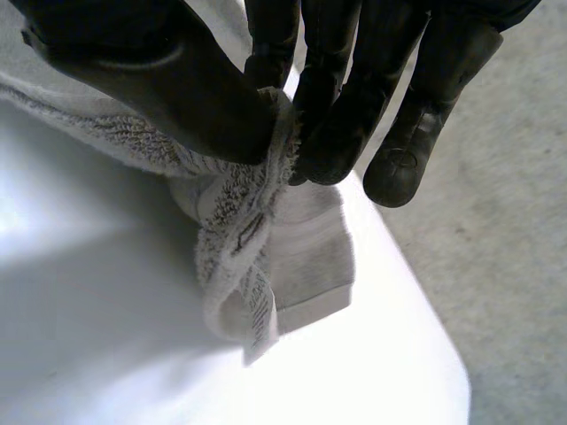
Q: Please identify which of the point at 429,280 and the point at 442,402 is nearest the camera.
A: The point at 442,402.
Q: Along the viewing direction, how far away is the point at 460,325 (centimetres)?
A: 60.3 centimetres.
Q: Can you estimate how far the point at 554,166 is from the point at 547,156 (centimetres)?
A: 1.6 centimetres.
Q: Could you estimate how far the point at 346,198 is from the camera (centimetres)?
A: 56.7 centimetres.
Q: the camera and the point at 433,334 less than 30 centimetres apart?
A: No.
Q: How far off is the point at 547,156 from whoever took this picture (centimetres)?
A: 49.8 centimetres.
